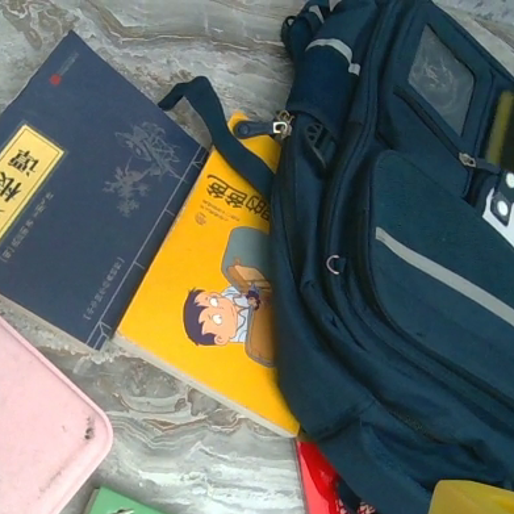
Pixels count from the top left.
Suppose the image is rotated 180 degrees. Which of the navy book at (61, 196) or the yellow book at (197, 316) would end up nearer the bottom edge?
the navy book
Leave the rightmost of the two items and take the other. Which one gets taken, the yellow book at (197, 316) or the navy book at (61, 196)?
the navy book
